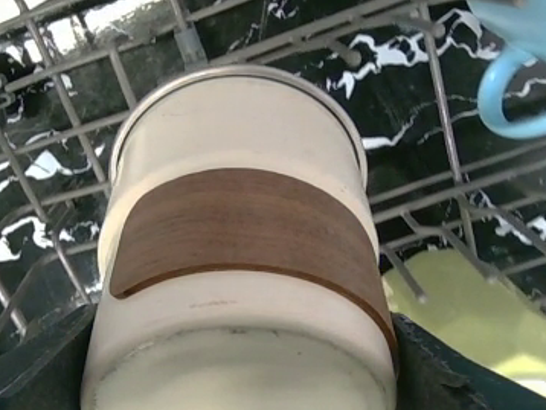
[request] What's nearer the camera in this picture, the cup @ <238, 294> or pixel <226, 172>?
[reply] cup @ <238, 294>
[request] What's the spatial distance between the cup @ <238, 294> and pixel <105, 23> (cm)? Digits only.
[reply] 25.1
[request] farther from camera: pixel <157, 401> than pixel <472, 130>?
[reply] no
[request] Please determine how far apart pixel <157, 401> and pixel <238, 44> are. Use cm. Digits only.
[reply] 24.5
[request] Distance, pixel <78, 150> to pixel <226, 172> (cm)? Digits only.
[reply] 23.1
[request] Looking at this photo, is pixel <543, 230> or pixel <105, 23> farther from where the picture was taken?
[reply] pixel <543, 230>
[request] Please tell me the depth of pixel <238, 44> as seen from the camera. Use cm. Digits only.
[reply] 32.3
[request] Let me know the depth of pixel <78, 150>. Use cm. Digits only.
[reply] 33.5
